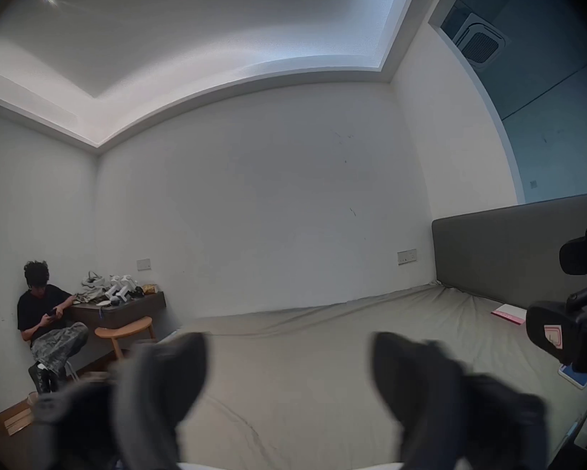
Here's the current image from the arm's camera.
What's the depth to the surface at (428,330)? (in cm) 74.1
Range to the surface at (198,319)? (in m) 1.385
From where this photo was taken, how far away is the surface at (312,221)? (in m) 1.450
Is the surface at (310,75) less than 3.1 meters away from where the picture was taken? yes
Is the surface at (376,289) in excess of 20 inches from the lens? yes
